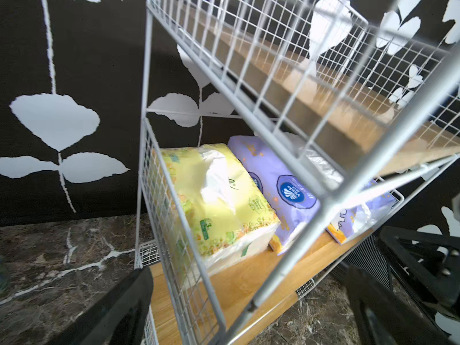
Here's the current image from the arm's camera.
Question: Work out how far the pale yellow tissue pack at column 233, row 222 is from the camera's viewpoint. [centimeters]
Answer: Around 16.4 cm

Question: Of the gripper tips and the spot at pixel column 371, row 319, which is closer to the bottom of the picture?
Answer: The spot at pixel column 371, row 319

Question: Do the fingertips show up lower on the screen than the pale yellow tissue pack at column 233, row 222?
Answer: Yes

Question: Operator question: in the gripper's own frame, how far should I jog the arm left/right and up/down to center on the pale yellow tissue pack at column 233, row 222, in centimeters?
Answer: Left by 1.6 cm, down by 2.4 cm

